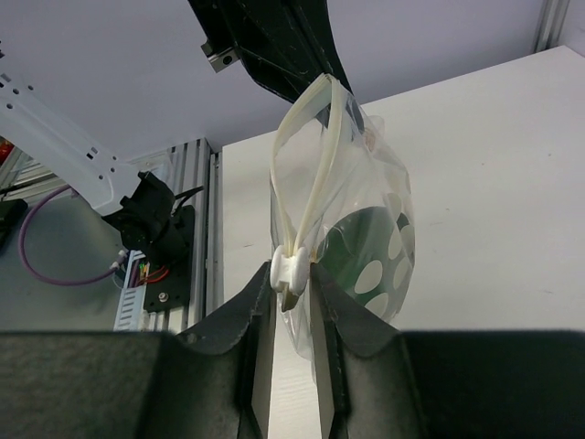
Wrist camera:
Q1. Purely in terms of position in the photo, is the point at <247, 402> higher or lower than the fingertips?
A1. In the photo, the point at <247, 402> appears lower than the fingertips.

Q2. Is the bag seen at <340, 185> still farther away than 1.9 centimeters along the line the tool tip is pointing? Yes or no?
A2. yes

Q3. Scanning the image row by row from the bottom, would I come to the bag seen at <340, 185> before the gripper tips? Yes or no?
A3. No.

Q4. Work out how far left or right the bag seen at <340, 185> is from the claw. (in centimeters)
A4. 2.1 centimeters to the right or so.

